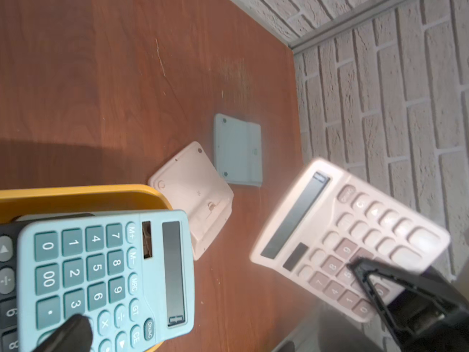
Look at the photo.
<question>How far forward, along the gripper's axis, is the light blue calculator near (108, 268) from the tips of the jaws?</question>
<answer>Still 0.087 m.</answer>
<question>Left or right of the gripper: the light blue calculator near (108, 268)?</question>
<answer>Left, judging by the image.</answer>
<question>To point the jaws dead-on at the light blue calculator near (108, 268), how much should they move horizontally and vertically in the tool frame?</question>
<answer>It's 0.082 m left and 0.062 m down.</answer>
